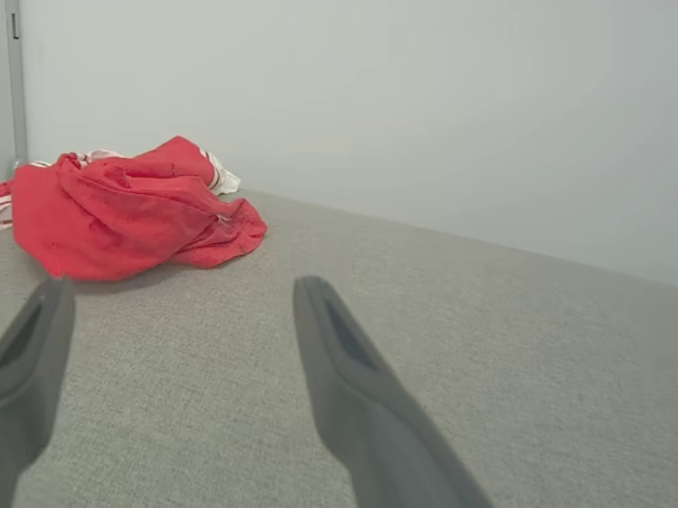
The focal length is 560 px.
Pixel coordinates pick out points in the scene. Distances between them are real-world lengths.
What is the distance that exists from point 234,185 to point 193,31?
0.893ft

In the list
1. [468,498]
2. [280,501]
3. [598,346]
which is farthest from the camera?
[598,346]

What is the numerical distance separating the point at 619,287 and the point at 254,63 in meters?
0.48

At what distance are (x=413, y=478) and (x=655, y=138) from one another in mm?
739

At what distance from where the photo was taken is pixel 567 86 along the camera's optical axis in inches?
27.37

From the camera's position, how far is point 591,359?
0.39m

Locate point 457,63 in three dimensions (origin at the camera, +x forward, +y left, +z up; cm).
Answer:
(69.8, -13.4, 22.4)

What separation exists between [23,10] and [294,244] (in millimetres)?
609

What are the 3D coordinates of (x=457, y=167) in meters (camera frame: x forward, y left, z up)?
(0.745, -0.142, 0.108)

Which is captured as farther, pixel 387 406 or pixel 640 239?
pixel 640 239

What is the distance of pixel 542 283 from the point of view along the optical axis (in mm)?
486

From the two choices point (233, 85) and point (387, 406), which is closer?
point (387, 406)

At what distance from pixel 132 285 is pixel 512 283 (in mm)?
294

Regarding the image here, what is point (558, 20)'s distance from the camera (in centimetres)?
66.9

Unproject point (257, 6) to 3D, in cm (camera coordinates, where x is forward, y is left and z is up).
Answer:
(69.3, 10.2, 31.4)

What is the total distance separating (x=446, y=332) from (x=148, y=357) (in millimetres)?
193

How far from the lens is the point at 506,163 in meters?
0.73

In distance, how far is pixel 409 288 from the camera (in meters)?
0.43

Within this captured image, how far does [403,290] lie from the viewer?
1.391ft

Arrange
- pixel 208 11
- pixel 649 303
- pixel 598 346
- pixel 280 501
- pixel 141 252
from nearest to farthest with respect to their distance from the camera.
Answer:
1. pixel 280 501
2. pixel 141 252
3. pixel 598 346
4. pixel 649 303
5. pixel 208 11

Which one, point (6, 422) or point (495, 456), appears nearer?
point (6, 422)

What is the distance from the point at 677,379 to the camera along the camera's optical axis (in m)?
0.39

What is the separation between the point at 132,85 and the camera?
2.476ft
